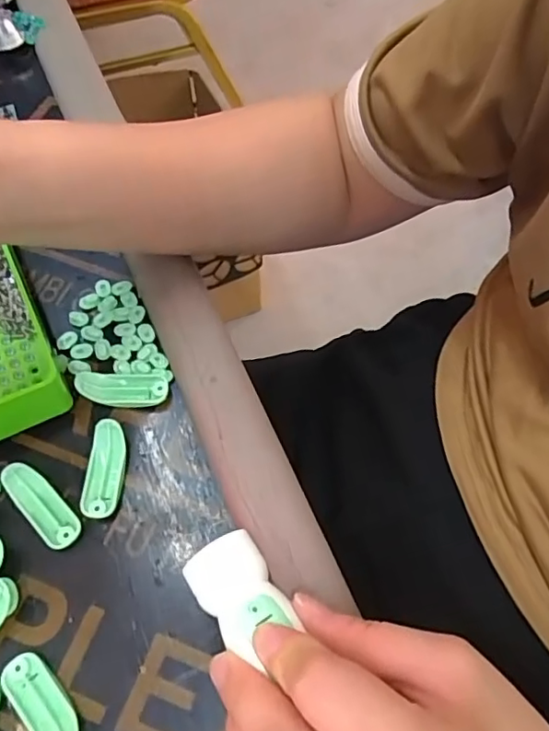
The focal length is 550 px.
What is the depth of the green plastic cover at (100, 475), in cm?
24.6
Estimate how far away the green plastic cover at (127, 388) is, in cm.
26.4
